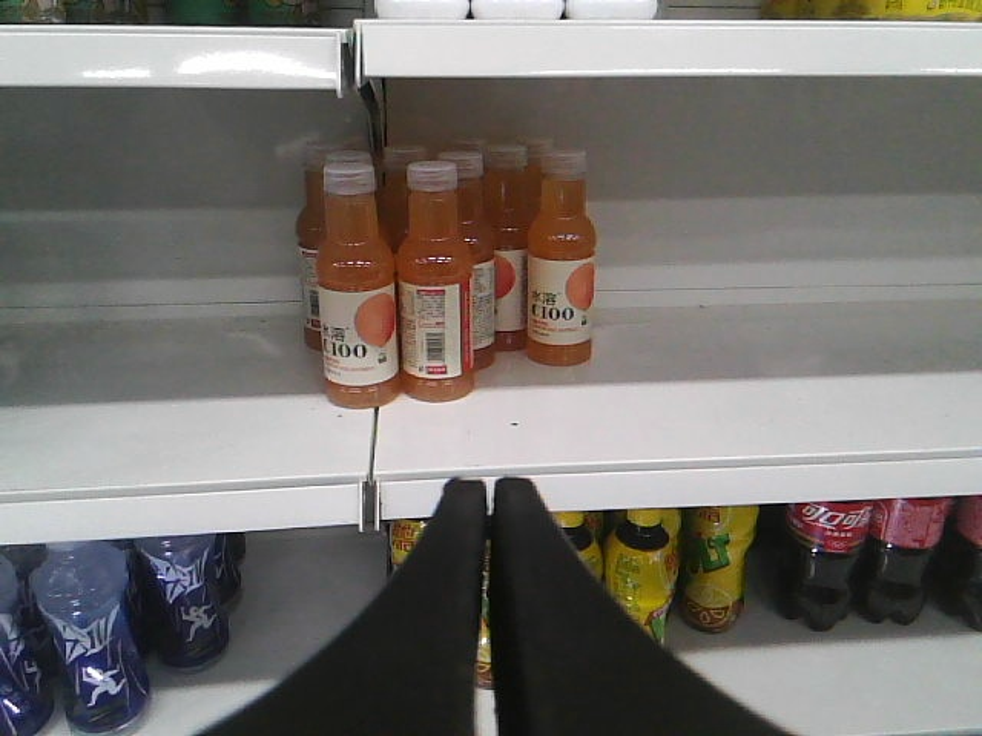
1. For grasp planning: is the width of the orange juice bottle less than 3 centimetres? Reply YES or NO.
NO
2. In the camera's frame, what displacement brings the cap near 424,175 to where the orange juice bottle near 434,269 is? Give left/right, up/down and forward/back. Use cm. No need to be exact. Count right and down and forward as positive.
1, 7, 2
